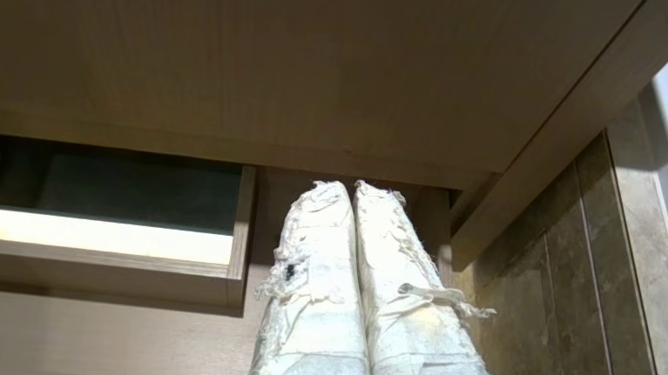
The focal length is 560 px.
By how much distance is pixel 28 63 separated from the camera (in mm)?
510

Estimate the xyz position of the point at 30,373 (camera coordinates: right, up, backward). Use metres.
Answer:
(-0.378, -0.232, -0.660)

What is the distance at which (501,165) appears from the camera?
642mm

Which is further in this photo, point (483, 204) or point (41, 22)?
point (483, 204)

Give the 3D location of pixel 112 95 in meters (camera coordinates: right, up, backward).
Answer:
(-0.218, 0.090, -0.550)

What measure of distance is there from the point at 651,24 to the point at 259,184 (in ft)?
1.675

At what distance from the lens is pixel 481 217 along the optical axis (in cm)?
75.0

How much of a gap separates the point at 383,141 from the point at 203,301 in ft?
1.071

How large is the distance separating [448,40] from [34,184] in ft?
2.050

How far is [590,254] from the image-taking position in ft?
1.939

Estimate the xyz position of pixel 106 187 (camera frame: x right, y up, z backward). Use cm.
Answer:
(-33.3, 0.0, -80.7)

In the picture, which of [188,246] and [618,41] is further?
[188,246]

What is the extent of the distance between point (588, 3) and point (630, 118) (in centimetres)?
20.4

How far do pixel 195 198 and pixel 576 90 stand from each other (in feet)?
1.719

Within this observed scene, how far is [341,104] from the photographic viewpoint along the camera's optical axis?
0.555 metres

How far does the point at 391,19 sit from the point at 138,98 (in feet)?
0.848

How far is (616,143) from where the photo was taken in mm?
589

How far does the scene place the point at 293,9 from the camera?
452mm

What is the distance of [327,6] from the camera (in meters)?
0.450

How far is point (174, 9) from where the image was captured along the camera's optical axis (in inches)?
17.84

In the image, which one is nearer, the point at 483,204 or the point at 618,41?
the point at 618,41
